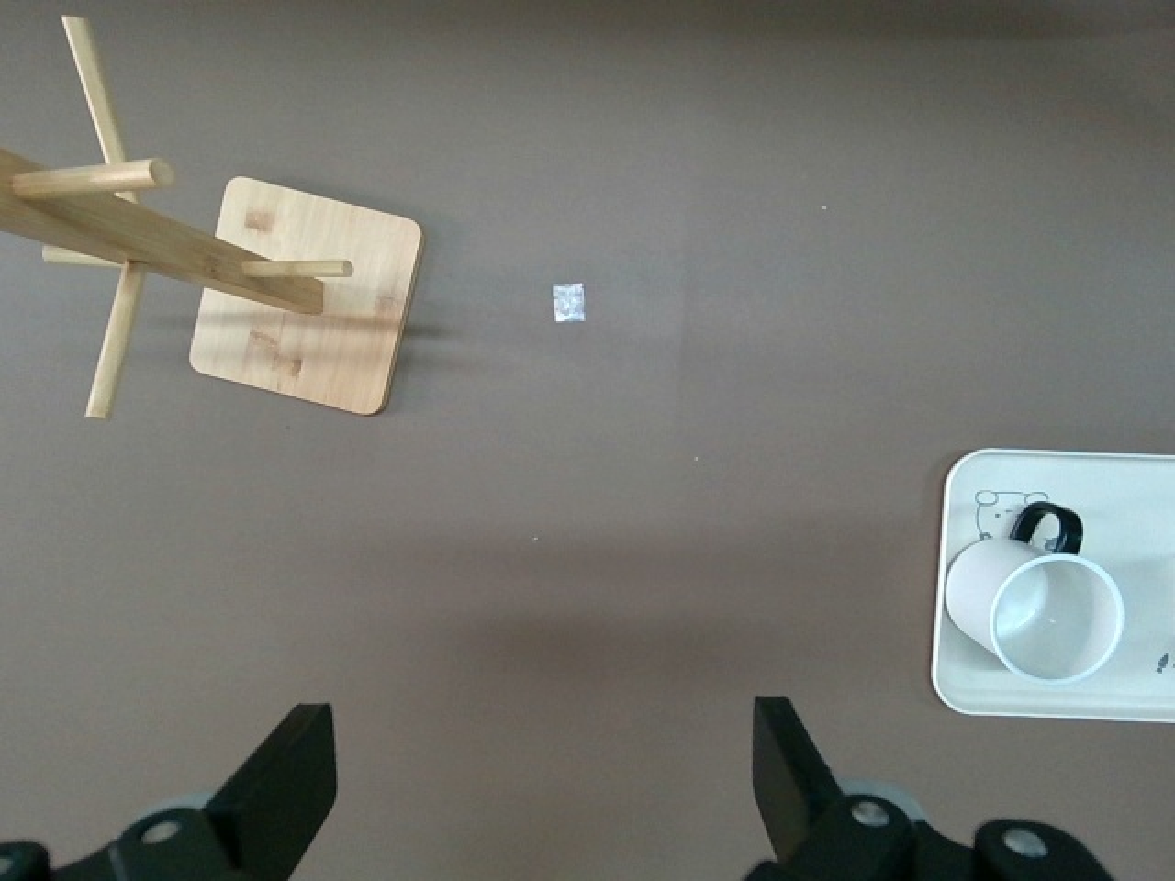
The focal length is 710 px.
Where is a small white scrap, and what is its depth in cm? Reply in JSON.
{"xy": [570, 294], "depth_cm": 57.0}
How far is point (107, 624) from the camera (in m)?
0.591
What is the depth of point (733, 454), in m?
0.577
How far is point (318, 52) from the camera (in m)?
0.561
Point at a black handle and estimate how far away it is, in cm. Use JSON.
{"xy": [1034, 512], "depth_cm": 55.0}
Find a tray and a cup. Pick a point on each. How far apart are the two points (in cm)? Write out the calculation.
Tray: pixel (1120, 490), depth ≈ 57.4 cm
Cup: pixel (1047, 610), depth ≈ 56.5 cm
Offset in the image plane ≈ 11.6 cm
Depth offset = 57.4 - 56.5 = 0.9 cm
Distance = √(offset in the image plane² + depth offset²) = √(11.6² + 0.9²) = 11.6 cm
